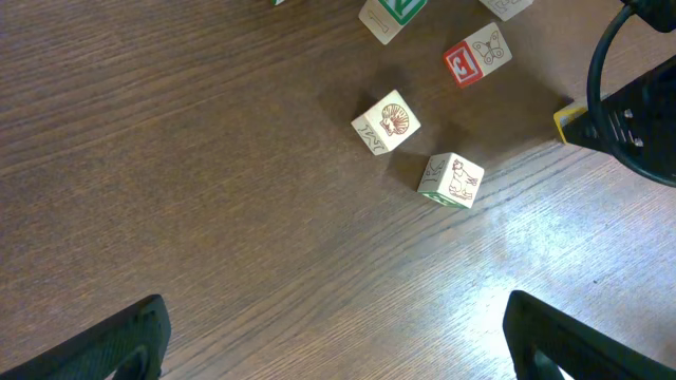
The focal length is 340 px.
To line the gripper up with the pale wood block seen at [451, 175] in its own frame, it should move 7.7 centimetres to the right and 2.2 centimetres down.
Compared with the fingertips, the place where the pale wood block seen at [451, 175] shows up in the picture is higher.
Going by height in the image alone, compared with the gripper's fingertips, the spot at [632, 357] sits lower.
